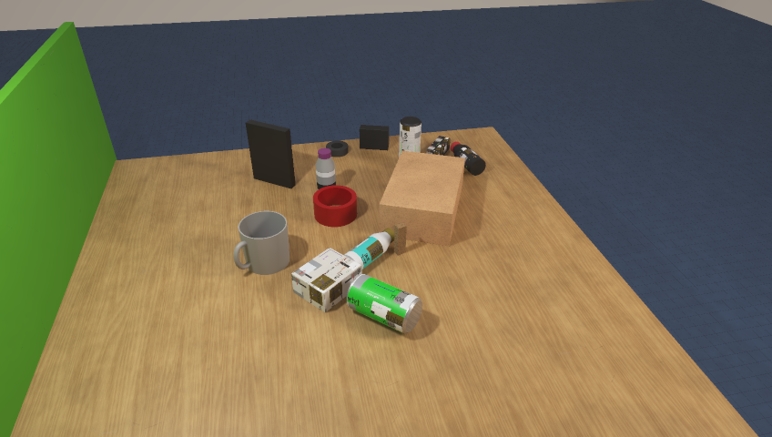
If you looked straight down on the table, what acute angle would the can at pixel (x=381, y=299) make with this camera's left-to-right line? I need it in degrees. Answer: Approximately 32 degrees.
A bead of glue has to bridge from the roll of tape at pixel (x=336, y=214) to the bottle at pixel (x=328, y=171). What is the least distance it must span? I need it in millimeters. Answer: Approximately 28 millimeters.
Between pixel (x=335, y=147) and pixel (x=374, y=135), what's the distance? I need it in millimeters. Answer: Approximately 113 millimeters.
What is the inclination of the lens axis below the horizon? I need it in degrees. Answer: Approximately 35 degrees.
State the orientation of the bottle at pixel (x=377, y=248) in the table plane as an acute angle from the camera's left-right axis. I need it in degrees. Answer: Approximately 51 degrees.
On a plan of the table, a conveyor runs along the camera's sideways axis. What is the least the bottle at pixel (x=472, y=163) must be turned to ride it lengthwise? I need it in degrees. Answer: Approximately 68 degrees.
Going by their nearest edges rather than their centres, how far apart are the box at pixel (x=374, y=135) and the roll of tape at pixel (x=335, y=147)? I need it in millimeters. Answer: Approximately 33 millimeters.
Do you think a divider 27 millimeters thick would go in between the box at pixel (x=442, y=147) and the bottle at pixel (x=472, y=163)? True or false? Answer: False.
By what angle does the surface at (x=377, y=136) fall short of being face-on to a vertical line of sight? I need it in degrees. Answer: Approximately 90 degrees.
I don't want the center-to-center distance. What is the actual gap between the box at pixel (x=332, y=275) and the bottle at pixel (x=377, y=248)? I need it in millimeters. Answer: Approximately 7 millimeters.
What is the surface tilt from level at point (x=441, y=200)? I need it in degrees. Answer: Approximately 0 degrees.
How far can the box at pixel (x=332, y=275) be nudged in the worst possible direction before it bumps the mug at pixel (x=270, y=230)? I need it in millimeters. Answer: Approximately 62 millimeters.
